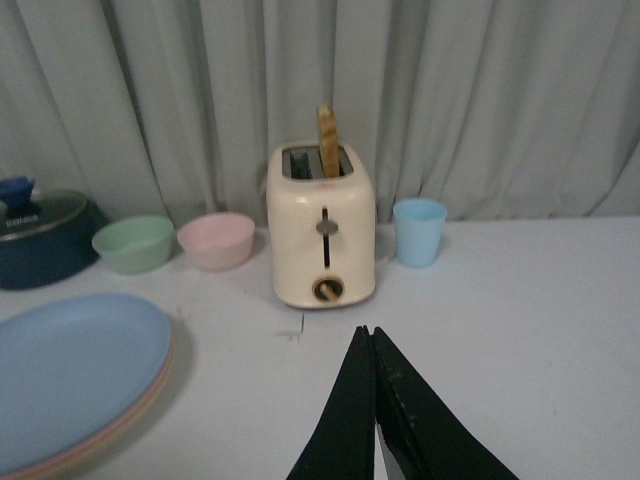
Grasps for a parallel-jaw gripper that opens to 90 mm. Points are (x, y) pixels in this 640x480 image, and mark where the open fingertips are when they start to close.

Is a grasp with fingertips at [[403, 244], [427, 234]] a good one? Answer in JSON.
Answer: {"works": false, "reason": "slips"}

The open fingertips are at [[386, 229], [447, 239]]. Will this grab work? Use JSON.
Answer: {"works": true}

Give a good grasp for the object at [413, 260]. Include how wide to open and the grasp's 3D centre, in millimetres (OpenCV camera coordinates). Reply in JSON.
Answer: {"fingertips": [[389, 232], [447, 238]], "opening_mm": 82, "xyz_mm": [140, -14, 575]}

